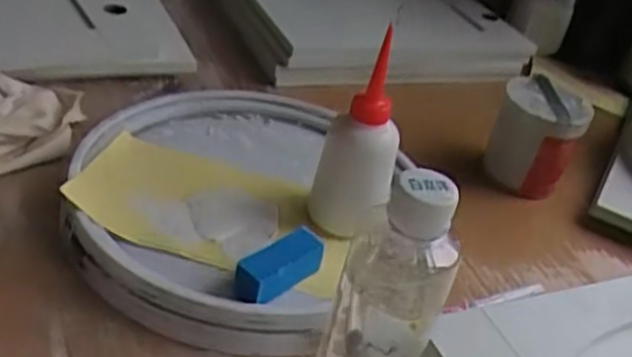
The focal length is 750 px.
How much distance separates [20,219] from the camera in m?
0.554

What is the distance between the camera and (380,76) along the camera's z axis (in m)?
0.549

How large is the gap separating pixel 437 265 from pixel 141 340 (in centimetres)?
22.1

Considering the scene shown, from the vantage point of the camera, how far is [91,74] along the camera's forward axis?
75.9cm

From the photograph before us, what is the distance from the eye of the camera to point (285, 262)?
1.661 ft

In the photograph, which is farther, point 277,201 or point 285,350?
point 277,201

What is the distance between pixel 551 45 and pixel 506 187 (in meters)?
0.364

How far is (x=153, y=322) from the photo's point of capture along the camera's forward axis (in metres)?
0.505

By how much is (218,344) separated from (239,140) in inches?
9.87

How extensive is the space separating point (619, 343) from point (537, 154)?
0.246 meters

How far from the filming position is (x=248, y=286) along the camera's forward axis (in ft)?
1.643

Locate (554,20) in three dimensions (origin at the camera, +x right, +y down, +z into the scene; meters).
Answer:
(0.316, -0.209, 0.984)

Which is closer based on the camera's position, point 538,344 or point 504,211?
point 538,344

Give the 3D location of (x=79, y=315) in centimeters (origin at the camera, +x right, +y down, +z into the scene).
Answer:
(-15.8, 9.1, 50.0)

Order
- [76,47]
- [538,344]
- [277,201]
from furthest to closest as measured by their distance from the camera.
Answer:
[76,47], [277,201], [538,344]

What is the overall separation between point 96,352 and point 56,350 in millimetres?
24

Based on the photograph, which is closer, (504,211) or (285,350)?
(285,350)

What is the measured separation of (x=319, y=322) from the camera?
0.500m

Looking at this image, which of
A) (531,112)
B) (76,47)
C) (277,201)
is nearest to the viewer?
(277,201)

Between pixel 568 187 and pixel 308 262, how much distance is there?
1.103 ft

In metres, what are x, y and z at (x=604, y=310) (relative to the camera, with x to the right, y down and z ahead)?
(0.198, 0.090, 0.507)

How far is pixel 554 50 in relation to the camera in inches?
40.46

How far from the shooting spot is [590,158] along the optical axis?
2.528 feet
